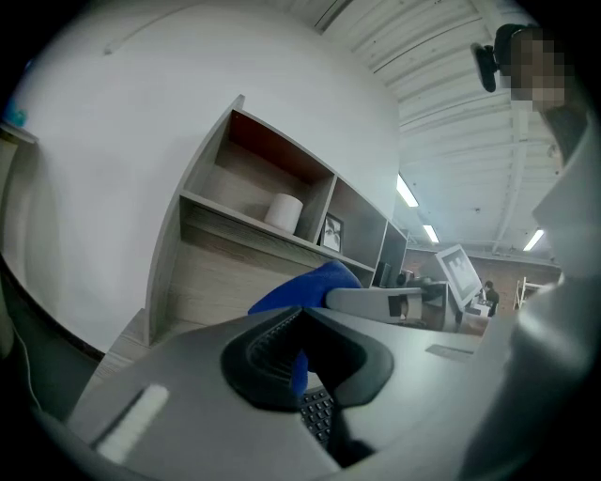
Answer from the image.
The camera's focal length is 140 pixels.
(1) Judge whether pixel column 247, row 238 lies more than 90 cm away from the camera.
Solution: nope
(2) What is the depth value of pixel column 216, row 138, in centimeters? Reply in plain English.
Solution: Roughly 24.6 cm from the viewpoint.
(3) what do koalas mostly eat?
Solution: eucalyptus leaves
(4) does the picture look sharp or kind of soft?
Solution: kind of soft, with fisheye distortion
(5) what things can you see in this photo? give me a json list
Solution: ["wooden shelf unit", "white cylinder", "framed picture", "gripper", "ceiling lights", "white wall", "person"]
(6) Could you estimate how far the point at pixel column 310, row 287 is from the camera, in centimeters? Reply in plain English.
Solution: Somewhere near 14.4 cm.
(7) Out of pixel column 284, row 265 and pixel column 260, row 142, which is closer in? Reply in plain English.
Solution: Pretty sure it's pixel column 260, row 142.
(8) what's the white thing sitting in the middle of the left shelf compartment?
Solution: a plain white cylinder
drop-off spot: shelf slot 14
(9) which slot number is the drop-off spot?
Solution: the drop-off spot is shelf slot 14.
